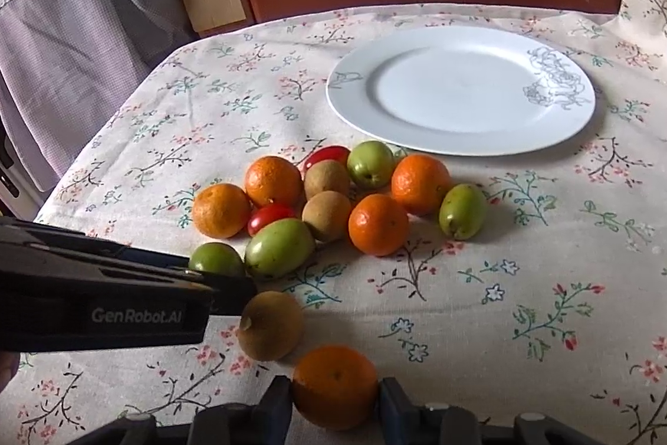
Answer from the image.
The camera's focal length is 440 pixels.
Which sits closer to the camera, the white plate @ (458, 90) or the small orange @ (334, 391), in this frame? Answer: Closer: the small orange
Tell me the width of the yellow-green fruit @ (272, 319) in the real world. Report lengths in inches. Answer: I'd put it at 1.0 in.
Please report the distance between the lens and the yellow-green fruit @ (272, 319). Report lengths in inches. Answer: 7.1 in, roughly.
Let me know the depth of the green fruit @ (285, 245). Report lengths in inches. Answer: I'd estimate 8.3 in.
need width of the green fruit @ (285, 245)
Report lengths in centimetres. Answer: About 3.5 cm.
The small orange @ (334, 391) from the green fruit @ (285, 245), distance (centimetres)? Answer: My estimate is 9.5 cm.
